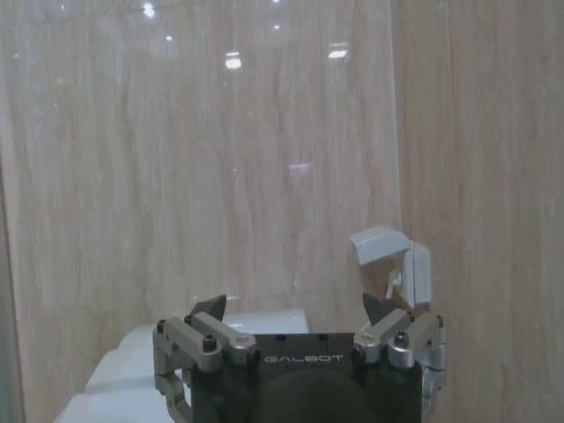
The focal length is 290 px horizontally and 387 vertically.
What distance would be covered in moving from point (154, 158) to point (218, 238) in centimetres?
22.6

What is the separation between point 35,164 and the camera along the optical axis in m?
0.75

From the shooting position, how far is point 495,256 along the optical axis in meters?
0.41

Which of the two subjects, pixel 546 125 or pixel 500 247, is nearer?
pixel 546 125

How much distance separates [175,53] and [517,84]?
70.7 centimetres

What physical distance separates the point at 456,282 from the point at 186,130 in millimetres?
657

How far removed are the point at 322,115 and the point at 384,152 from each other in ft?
0.58

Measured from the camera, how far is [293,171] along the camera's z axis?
74.0cm

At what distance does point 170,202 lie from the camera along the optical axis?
2.454 ft

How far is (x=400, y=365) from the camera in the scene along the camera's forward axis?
0.14 m

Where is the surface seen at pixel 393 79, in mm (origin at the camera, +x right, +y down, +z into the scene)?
(282, -261, 726)

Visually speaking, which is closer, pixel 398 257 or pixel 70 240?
pixel 398 257

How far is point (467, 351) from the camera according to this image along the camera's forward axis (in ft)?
1.62

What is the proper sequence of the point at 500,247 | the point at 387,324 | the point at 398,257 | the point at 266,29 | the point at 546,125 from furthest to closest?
the point at 266,29, the point at 398,257, the point at 500,247, the point at 546,125, the point at 387,324

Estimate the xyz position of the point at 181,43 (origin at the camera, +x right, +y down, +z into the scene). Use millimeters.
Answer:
(-259, -332, 732)

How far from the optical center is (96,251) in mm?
758

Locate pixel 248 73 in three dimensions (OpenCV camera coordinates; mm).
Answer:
(-87, -273, 731)

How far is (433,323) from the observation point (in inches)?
6.26

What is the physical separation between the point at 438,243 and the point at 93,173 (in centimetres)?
83.3

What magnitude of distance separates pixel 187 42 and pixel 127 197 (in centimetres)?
33.8

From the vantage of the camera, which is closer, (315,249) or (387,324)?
(387,324)

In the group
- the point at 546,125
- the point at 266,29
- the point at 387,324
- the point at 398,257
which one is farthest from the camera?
the point at 266,29

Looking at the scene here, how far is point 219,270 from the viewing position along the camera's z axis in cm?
75.4
